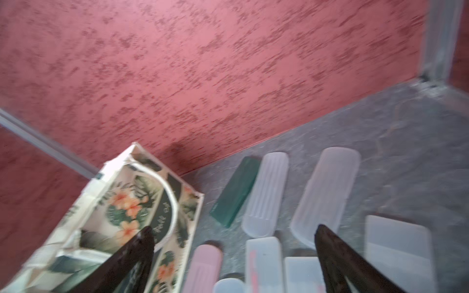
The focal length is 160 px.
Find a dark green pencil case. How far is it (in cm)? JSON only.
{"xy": [234, 195], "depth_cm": 45.5}
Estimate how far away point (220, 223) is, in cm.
44.8
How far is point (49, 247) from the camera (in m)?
0.321
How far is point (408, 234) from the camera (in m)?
0.236
